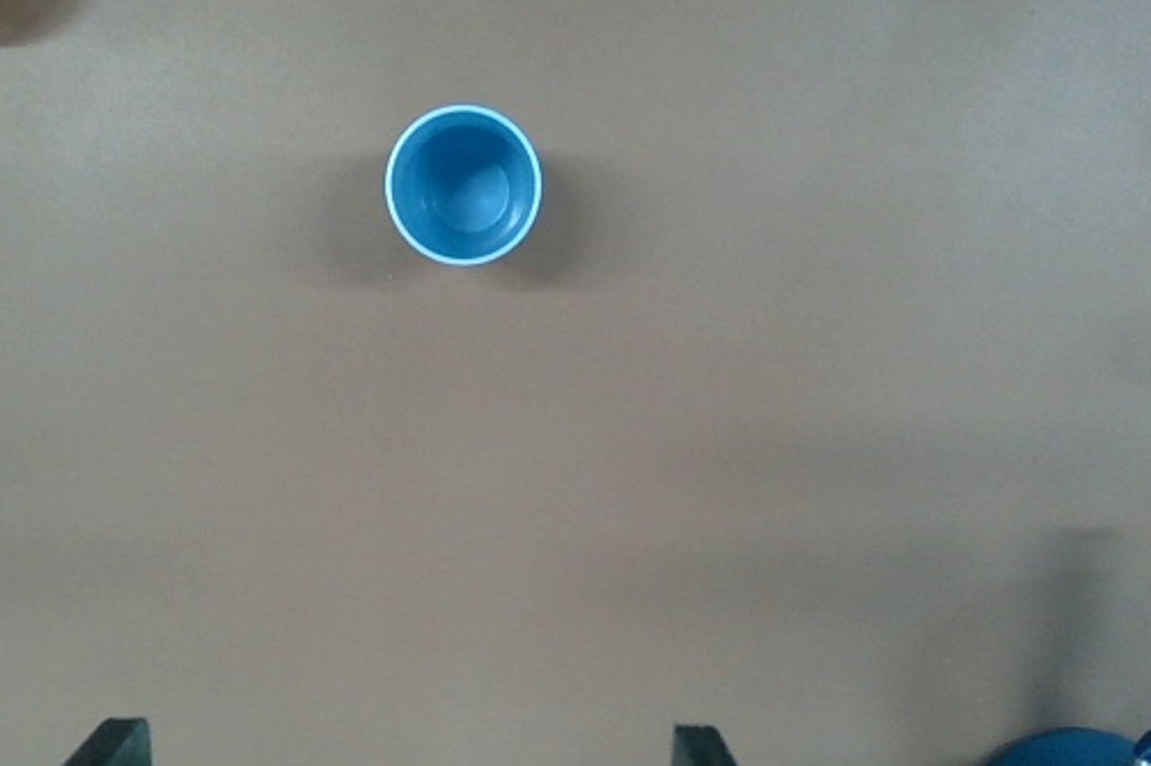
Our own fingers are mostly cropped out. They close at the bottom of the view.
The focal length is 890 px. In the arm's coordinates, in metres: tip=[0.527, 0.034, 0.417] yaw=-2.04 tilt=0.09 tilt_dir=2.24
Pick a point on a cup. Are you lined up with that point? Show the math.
Cup: at (464, 180)
Where the gripper would land: (477, 390)
Gap right in the picture ≈ -0.005 m
Gap up in the picture ≈ 0.132 m
Picture right, in the arm's axes = (cos(yaw), sin(yaw)) = (cos(-2.04), sin(-2.04)) = (-0.452, -0.892)
Picture up, in the arm's axes = (-sin(yaw), cos(yaw)) = (0.892, -0.452)
Move = gap right · picture right + gap up · picture up = -0.005 · (-0.452, -0.892) + 0.132 · (0.892, -0.452) = (0.120, -0.055) m
New position = tip + move = (0.527, 0.034) + (0.120, -0.055) = (0.647, -0.021) m
Length of the move = √(0.120² + (-0.055)²) = 0.132 m
Lined up (within 0.02 m)? 0.132 ≥ 0.02, so no
